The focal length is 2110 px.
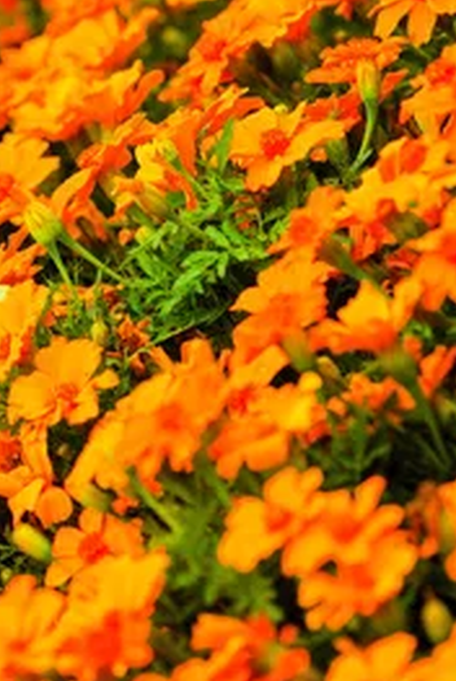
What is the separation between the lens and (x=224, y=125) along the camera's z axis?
289 centimetres

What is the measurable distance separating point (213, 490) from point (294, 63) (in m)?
0.87

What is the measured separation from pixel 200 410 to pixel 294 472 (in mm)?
154

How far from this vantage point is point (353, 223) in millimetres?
2615

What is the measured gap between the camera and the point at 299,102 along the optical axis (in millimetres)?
3081

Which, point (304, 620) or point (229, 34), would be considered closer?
point (304, 620)

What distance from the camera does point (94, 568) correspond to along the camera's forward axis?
7.73 ft

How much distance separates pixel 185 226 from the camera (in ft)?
9.16

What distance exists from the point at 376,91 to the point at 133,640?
89cm

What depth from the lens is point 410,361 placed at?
96.6 inches

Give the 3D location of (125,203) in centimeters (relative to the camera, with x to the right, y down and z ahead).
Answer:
(-14, -19, 285)

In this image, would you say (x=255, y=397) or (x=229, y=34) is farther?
(x=229, y=34)

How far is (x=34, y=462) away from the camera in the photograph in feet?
8.63

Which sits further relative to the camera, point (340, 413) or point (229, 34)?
point (229, 34)

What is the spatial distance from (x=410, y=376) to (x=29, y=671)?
0.55 m

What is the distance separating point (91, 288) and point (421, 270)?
0.58 meters

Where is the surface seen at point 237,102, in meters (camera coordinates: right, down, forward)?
(0.01, -0.33, 2.93)

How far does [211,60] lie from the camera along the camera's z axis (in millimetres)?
3095

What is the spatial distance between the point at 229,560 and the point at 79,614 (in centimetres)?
17

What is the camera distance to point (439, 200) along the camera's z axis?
251cm

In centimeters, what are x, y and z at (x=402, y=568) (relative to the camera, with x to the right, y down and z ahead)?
(18, 24, 224)
